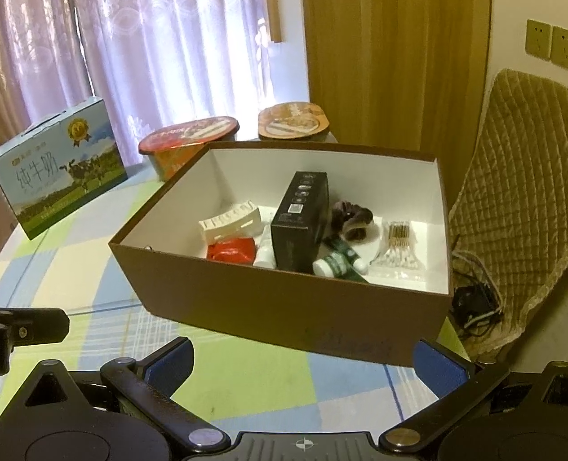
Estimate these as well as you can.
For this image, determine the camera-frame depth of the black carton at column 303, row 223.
36.9 cm
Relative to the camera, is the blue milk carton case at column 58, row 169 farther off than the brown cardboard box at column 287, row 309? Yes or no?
yes
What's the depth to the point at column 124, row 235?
34.7 cm
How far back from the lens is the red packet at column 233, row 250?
42.9 cm
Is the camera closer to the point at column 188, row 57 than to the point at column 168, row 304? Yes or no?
no
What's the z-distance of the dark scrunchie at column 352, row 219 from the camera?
43.5 cm
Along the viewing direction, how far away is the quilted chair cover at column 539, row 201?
56.4 cm
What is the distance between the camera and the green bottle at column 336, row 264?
38.7 cm
